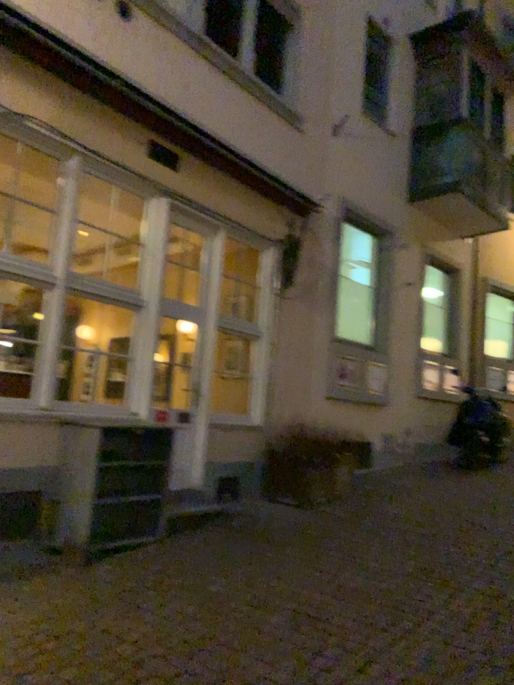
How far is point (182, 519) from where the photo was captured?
15.6 feet

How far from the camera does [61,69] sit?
13.5ft

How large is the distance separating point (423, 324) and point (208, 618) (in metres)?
2.45

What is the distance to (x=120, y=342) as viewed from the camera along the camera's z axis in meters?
4.76

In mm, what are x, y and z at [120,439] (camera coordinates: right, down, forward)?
(-1066, 817, 4492)

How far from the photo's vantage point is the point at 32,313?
13.7ft

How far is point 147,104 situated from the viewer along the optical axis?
453 cm

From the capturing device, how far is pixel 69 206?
4.39 metres

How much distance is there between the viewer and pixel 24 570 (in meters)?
3.56

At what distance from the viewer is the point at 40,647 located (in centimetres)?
263

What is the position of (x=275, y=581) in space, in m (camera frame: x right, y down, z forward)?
(0.12, 1.55, 3.60)

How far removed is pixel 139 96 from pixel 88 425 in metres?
2.56

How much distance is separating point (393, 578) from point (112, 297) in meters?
2.94

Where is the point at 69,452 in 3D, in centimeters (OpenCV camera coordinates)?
(-132, 83, 404)

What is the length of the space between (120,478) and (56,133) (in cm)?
266

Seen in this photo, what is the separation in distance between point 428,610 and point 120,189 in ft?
12.6

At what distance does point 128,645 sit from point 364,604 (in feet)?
4.45

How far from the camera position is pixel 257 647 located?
2.71m
